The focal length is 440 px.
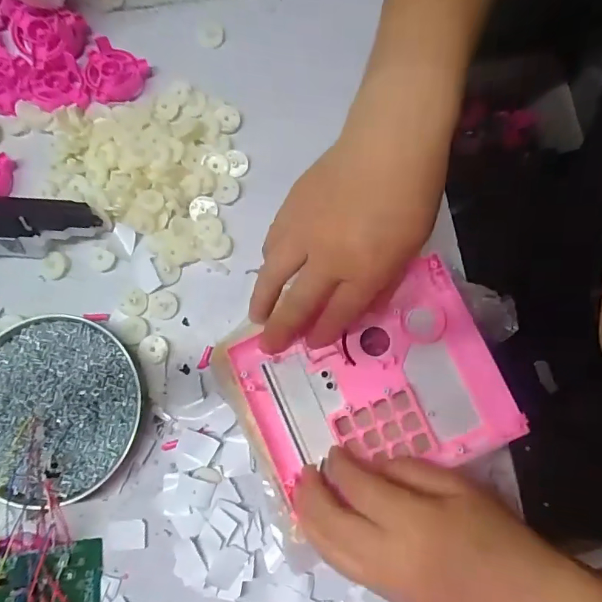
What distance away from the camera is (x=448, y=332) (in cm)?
31.1

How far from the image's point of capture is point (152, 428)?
34.6 centimetres

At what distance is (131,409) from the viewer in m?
0.338

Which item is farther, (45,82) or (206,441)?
(45,82)

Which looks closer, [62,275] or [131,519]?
[131,519]

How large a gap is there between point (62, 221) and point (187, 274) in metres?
0.107

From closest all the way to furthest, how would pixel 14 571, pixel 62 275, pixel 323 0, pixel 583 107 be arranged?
1. pixel 14 571
2. pixel 62 275
3. pixel 323 0
4. pixel 583 107

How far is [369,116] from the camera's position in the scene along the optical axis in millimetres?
239

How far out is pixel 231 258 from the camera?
37.0cm

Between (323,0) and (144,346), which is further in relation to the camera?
(323,0)

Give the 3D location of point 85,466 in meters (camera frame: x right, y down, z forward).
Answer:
(-0.160, 0.123, 0.329)

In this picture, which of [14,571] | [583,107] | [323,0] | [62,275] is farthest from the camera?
[583,107]

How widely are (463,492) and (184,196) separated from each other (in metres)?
0.299

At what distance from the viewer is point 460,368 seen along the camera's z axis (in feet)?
1.015

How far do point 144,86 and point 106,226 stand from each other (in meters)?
0.139

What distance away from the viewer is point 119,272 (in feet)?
1.212

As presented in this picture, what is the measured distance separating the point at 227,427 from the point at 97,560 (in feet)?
0.438

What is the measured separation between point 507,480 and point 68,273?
0.385 m

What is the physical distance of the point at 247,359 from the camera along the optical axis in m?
0.316

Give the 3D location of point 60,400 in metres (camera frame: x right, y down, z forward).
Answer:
(-0.181, 0.075, 0.333)

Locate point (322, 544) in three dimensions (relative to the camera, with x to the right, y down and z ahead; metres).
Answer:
(0.012, 0.141, 0.257)

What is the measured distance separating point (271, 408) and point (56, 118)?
0.985ft

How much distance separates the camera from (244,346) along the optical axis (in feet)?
1.021
